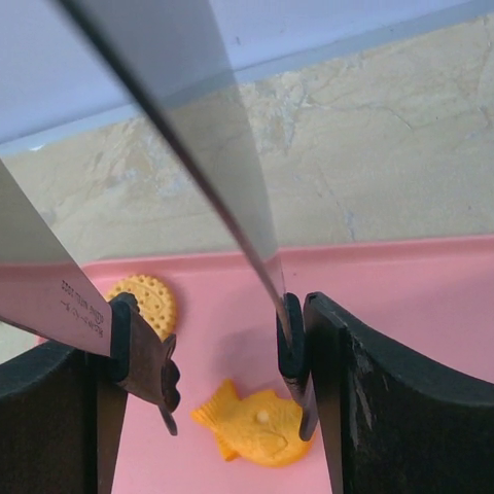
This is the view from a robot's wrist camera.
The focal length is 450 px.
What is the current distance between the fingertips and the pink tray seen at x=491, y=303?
approx. 16.4 cm
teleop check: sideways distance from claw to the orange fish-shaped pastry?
1.5 cm to the right
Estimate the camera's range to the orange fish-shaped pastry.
approx. 22.4 cm
